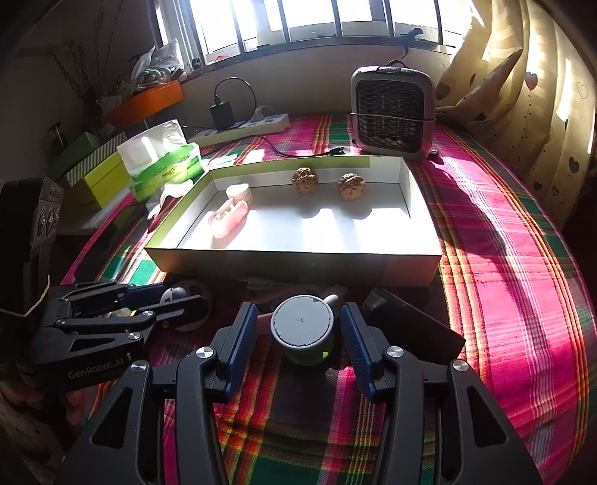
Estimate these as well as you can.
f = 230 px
In three-dimensional space, how far apart are the grey lid at (302, 327) and the power strip at (246, 127), in millimetres? ~473 millimetres
In three-dimensional space, how far apart are the green tissue pack at (161, 157) and the small heater at (392, 112), in millimetres? ~380 millimetres
What gripper opening do I need for the grey lid at (302, 327), in millimetres? ~34 millimetres
I'd like to know which is nearer the camera: the green tissue pack at (161, 157) or the small heater at (392, 112). The small heater
Okay, the power strip at (246, 127) versus the grey lid at (302, 327): which one's closer to the camera? The grey lid
